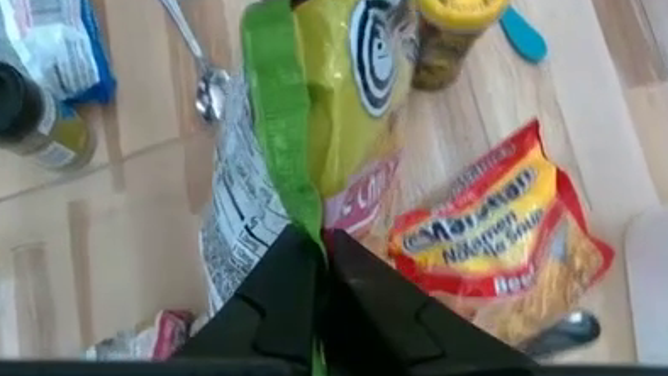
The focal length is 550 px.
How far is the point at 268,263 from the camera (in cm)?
8.5

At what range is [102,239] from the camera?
1.218 feet

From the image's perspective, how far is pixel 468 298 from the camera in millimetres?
329

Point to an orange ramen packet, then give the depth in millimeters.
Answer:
(501,237), 317 millimeters

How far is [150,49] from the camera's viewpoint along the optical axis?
39.6cm

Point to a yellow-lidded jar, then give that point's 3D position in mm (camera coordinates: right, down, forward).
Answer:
(460,19), at (65, -89, 294)

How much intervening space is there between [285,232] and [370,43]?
0.038m

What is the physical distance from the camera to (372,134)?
108mm

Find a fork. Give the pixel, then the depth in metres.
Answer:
(183, 27), 0.396 metres

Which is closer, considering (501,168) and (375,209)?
(375,209)

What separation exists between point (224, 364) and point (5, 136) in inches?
12.11

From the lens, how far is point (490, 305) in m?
0.331

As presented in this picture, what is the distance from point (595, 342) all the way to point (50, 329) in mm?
358

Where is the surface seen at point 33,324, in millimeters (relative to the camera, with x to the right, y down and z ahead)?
(-206, 94, 359)

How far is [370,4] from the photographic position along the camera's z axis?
0.100m

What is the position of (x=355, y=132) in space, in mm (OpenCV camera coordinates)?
(4, -10, 103)

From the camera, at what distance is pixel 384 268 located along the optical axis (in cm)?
8.6

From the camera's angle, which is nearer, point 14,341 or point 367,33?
point 367,33

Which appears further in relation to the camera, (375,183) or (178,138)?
(178,138)

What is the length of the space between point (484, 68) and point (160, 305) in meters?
0.280
